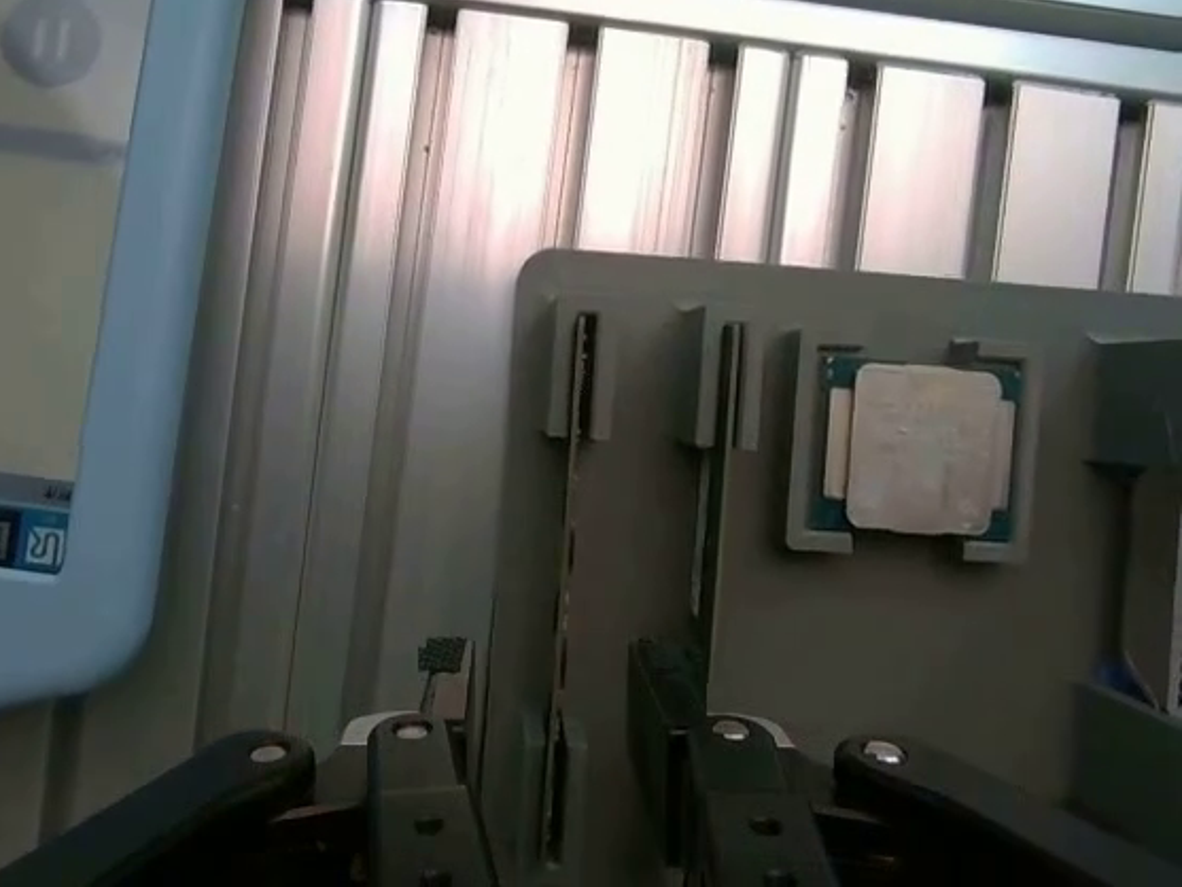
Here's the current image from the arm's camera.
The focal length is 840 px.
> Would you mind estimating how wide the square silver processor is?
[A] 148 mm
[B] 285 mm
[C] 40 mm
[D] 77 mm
C
